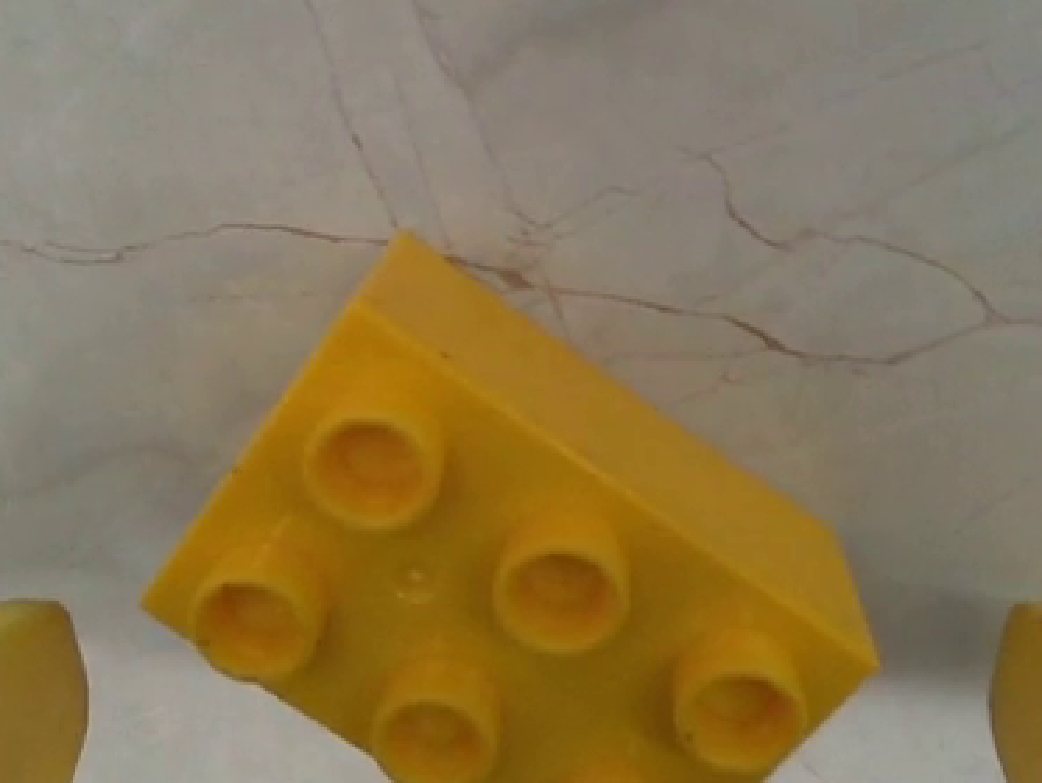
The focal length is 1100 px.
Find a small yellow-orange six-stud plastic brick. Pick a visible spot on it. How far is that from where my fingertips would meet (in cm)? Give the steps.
Where the fingertips would meet: pixel (538, 665), depth ~ 9.3 cm
Small yellow-orange six-stud plastic brick: pixel (574, 625), depth ~ 7.7 cm
Forward = object depth - fingertip depth = 7.7 - 9.3 = -1.6 cm
Right of the fingertips ~ 0.2 cm
Down from the fingertips ~ -0.9 cm
Distance = sqrt(forward**2 + right**2 + down**2) = sqrt((-1.6)**2 + 0.2**2 + (-0.9)**2) = 1.8 cm
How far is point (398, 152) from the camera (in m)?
0.092
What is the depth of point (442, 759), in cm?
8.2
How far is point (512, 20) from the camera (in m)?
0.089
